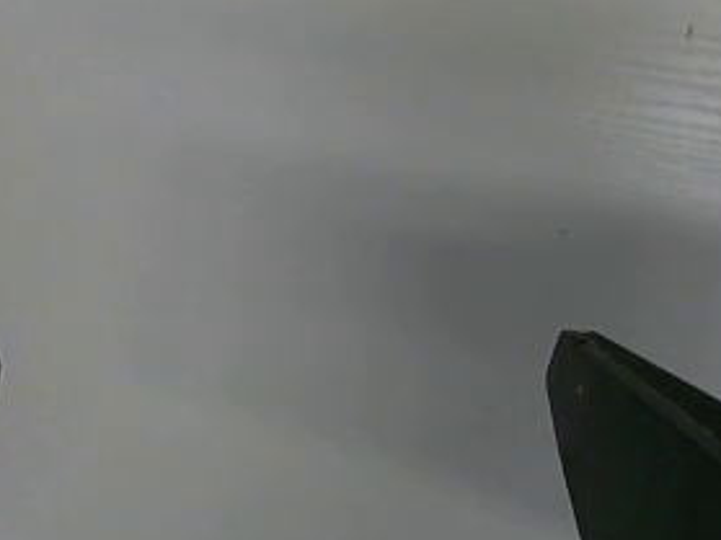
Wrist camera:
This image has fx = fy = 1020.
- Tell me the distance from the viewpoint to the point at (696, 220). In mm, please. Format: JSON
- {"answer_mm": 276}
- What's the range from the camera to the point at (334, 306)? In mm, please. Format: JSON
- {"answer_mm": 320}
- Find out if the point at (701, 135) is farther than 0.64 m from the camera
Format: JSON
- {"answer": false}
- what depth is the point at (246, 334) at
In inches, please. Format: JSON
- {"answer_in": 13.1}
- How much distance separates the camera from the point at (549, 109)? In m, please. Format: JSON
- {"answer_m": 0.288}
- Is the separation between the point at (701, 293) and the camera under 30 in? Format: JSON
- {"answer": true}
